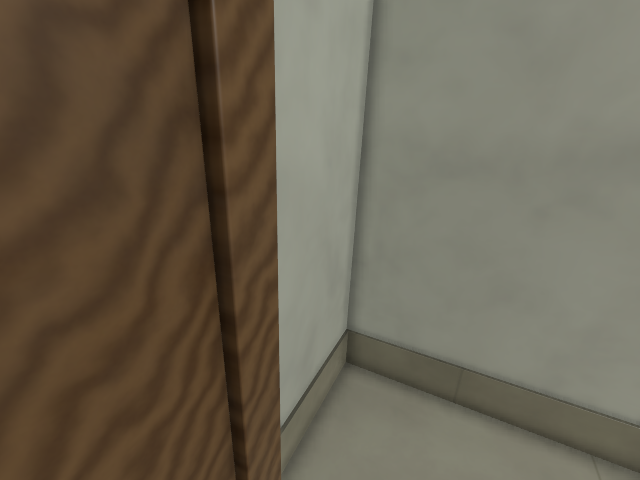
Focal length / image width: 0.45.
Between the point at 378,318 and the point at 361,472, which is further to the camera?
the point at 378,318

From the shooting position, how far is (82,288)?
0.16 metres

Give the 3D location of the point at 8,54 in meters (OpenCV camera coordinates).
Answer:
(-0.123, -0.073, 0.120)

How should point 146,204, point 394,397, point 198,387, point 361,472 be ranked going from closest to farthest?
1. point 146,204
2. point 198,387
3. point 361,472
4. point 394,397

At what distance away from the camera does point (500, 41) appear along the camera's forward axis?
18.52 inches

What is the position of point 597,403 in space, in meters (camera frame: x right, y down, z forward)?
(0.523, 0.308, 0.571)

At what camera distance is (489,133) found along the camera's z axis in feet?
1.69

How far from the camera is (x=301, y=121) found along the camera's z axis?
39.2cm

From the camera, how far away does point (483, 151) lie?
20.70 inches

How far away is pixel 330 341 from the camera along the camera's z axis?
680 millimetres

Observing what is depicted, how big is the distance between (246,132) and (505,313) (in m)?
0.60

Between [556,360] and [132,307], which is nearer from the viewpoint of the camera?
[132,307]

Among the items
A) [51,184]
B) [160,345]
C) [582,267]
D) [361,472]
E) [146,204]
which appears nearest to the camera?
[51,184]

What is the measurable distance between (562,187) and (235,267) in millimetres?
535

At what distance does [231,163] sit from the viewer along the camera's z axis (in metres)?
0.22

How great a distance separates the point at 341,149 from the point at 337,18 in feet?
0.61

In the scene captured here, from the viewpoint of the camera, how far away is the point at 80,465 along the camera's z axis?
17.8 cm

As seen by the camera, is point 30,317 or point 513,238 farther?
point 513,238

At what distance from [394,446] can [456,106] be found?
0.65m

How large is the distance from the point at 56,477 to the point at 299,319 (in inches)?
14.00

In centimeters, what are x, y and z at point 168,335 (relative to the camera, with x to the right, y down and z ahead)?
(-10.9, 6.9, 21.9)

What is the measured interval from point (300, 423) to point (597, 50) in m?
0.77

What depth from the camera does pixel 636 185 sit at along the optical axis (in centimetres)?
45.3
